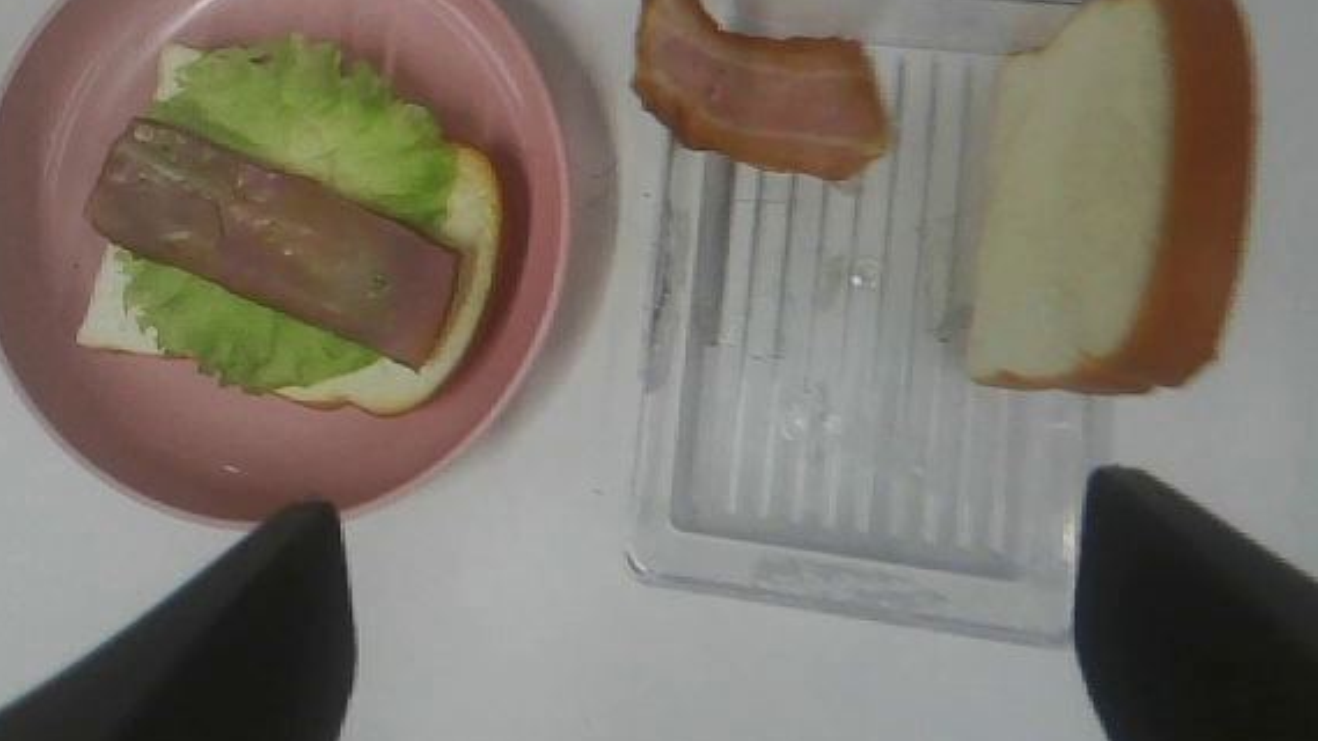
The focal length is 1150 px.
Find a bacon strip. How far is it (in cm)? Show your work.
Pixel: (772, 103)
Edges: (731, 156), (777, 39)
Span in the image = sqrt((777 - 731)**2 + (156 - 39)**2) = 126 px
True span ~ 4.3 cm
Depth = focal length * true span / span in the image = 1150 * 4.3 / 126 = 39.2 cm
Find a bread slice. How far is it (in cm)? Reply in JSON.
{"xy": [1122, 137], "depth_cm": 26.9}
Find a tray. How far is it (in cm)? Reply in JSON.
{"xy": [823, 459], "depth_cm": 38.5}
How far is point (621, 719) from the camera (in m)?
0.386
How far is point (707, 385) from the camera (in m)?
0.392
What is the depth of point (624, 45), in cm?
40.9
